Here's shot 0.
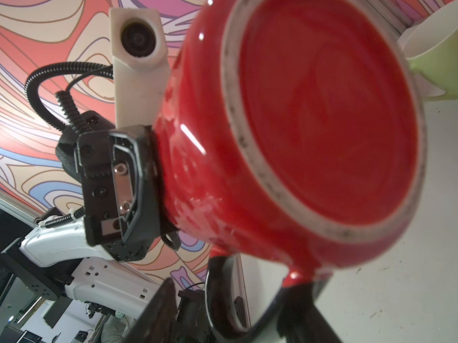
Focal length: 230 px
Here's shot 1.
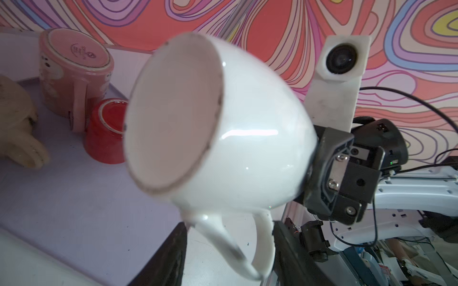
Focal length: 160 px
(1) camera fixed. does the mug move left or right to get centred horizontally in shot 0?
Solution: Left.
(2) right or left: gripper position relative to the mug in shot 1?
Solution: Right.
